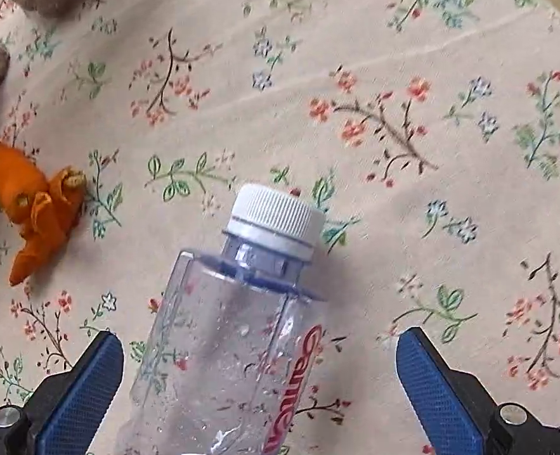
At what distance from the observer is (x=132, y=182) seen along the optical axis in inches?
7.01

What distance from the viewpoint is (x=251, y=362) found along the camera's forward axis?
111mm

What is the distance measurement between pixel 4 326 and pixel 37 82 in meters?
0.154

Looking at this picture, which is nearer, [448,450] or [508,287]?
[448,450]

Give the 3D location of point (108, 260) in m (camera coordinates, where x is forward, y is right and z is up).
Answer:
(0.177, -0.083, -0.016)

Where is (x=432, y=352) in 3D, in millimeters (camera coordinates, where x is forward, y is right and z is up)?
(100, 43, -35)

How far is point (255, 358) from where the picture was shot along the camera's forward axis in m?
0.111

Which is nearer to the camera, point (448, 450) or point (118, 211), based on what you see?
point (448, 450)

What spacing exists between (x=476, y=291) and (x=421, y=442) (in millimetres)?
66

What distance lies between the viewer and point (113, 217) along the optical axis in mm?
179

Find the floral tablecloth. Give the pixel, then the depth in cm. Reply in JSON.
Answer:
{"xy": [395, 80], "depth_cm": 15.7}

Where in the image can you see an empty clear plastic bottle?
(217,384)

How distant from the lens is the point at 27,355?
0.599 feet

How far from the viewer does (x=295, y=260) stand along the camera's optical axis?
0.123 meters

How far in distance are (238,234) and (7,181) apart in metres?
0.135

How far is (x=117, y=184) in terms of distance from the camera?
0.180m

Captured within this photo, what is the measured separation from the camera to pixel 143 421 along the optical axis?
0.113m

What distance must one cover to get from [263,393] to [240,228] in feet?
0.169

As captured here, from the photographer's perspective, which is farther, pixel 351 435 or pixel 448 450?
pixel 351 435
